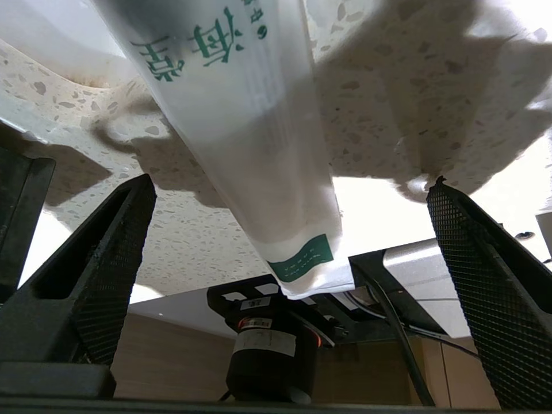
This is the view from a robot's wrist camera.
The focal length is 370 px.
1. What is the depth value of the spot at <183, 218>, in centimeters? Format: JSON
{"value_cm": 15.9}
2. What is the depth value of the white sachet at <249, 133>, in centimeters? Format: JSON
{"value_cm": 8.8}
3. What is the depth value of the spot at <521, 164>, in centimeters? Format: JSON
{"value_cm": 11.9}
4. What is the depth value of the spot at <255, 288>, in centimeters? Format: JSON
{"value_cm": 37.3}
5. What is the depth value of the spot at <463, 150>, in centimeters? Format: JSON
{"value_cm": 11.4}
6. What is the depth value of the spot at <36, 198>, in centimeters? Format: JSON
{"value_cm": 10.7}
